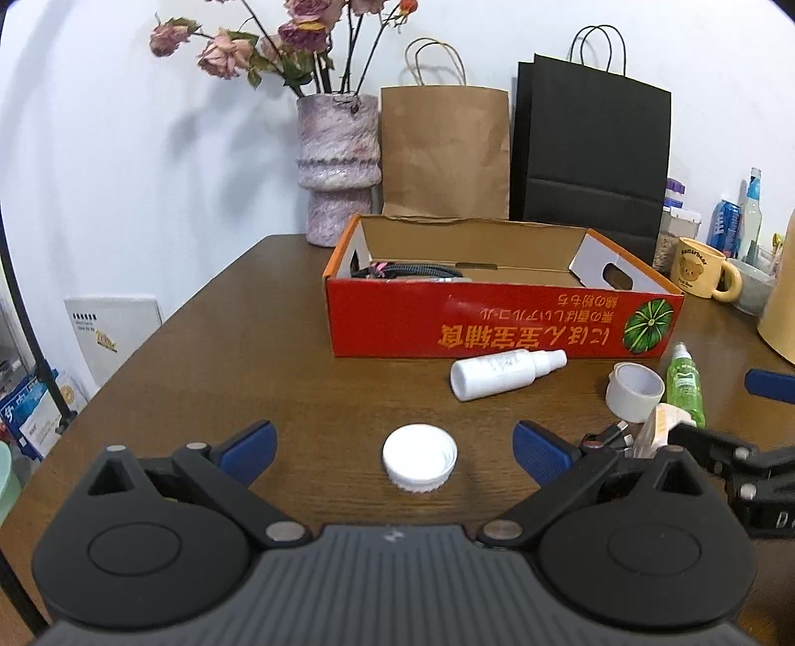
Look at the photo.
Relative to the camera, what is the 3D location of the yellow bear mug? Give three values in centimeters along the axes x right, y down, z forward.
(48.9, -10.2, 43.7)
